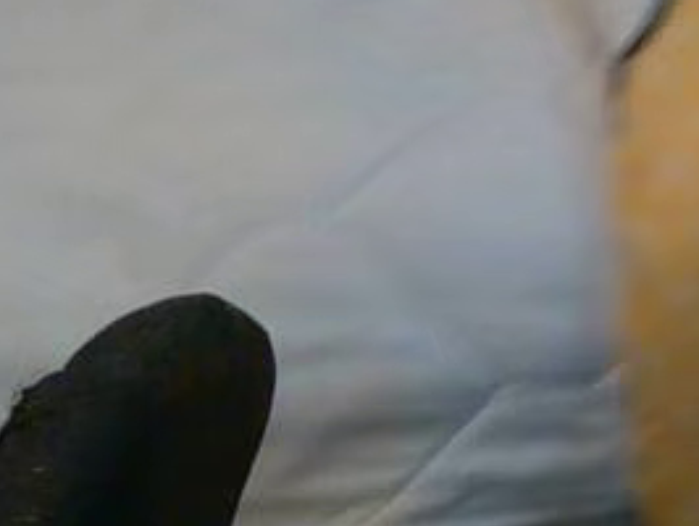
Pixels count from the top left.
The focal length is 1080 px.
| distance the surface at (x=256, y=85) to the surface at (x=592, y=401) | 19.9 centimeters |
| depth order the surface at (x=59, y=306) vs the surface at (x=285, y=38) - farther | the surface at (x=285, y=38) |
| viewer distance to the surface at (x=256, y=85) | 46.4 centimeters |
| distance from the surface at (x=369, y=327) to the surface at (x=59, y=306) | 11.0 centimeters |
| dist the surface at (x=151, y=67) to the surface at (x=450, y=387) | 21.1 centimeters |
| estimated depth of the surface at (x=450, y=387) | 37.2 centimeters |
